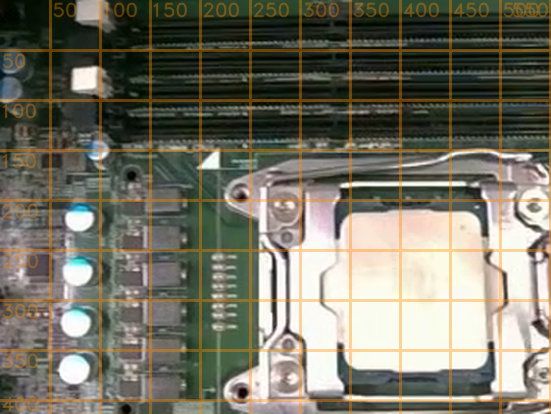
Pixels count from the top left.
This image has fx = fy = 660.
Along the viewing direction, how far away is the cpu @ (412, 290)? approximately 17.8 centimeters
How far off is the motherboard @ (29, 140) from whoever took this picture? approximately 19.3 centimeters
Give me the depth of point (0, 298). approximately 18.4 centimeters
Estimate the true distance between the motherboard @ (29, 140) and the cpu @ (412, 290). approximately 11.9 centimeters
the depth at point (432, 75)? approximately 19.6 centimeters
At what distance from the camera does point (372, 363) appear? approximately 17.6 centimeters
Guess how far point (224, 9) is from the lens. approximately 19.9 centimeters
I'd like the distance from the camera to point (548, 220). approximately 18.5 centimeters
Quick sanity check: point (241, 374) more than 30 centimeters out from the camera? no
